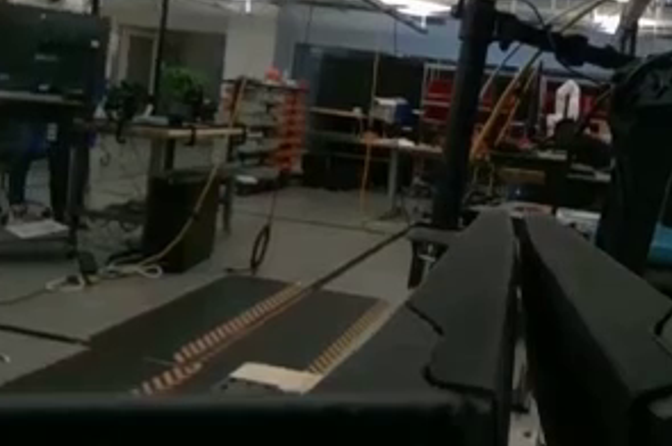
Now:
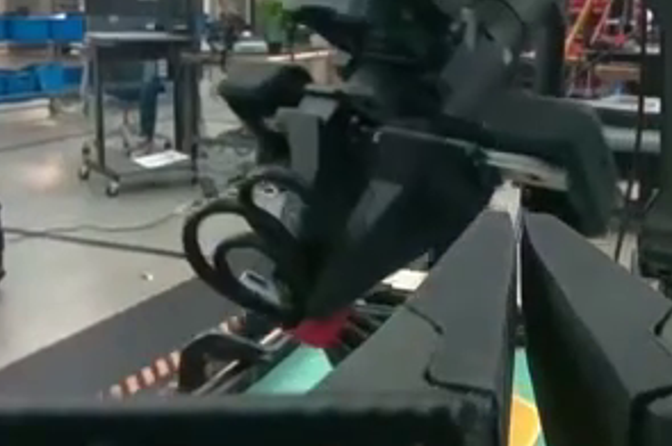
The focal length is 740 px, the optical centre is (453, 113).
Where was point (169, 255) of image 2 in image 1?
[33, 336]
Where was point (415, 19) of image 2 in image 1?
moved
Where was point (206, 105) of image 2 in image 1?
[94, 175]
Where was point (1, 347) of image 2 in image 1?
out of view
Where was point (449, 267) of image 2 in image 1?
on the gripper
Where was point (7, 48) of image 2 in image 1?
out of view
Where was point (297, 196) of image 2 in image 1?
moved
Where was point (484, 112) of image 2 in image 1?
moved
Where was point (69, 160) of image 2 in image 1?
out of view
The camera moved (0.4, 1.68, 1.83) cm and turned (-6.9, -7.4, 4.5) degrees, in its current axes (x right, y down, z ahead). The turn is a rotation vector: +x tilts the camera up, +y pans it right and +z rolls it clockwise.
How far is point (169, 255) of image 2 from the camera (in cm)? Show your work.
Same point in image 1: (33, 336)
Lens distortion: small
Corrected for the turn = (33, 336) rotated by (6.9, 7.4, -4.5) degrees = (175, 257)
Parallax in x = 175 - 169 = 6 px, too small to triangulate
Estimated depth ~ 330.3 cm
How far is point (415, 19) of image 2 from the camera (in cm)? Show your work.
Same point in image 1: it moved, so can't triangulate
Estimated depth ~ 28.9 cm
